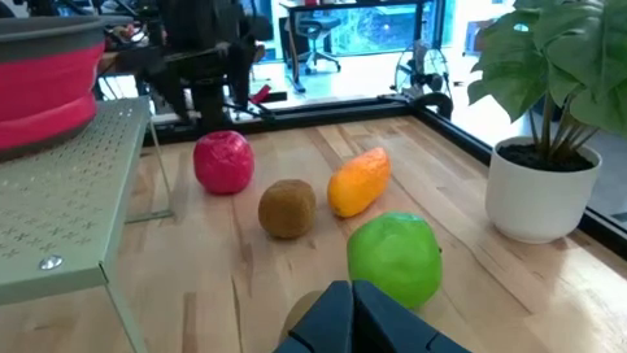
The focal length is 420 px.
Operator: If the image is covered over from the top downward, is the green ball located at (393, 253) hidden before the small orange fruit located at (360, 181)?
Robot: No.
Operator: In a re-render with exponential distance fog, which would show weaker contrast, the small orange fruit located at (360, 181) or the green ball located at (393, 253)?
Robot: The small orange fruit.
